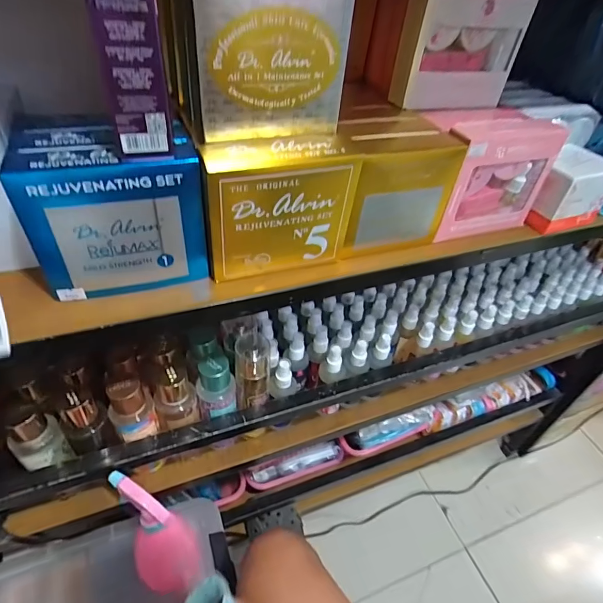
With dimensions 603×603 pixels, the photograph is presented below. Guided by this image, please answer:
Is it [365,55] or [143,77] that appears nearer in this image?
[143,77]

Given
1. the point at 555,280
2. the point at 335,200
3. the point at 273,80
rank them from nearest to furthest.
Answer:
the point at 273,80 → the point at 335,200 → the point at 555,280

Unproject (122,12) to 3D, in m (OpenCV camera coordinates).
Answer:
(-0.108, -0.175, 0.243)

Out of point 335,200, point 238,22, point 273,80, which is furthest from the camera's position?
point 335,200

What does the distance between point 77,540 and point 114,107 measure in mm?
626

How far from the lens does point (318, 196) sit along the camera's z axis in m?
0.354

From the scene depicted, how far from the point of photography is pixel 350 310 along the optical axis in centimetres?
69.5

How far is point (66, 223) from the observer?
1.006 feet

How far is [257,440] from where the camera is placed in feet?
2.058

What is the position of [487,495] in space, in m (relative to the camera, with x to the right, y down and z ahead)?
(0.527, 0.550, 1.140)

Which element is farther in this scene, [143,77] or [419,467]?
[419,467]

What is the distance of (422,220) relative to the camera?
448mm

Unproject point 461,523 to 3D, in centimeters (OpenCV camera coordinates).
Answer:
(43.8, 60.9, 110.3)

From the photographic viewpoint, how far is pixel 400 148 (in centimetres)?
44.2

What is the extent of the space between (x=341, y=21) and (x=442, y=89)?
8.02 inches

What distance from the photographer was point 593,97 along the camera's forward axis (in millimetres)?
545

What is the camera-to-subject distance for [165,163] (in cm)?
30.7

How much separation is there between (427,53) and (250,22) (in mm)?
239

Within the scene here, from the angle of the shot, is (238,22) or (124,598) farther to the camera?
(124,598)

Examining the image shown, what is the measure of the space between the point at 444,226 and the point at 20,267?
1.434 feet

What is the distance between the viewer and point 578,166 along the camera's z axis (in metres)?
0.482

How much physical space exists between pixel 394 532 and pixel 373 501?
0.302 ft

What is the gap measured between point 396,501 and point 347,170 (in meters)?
1.069
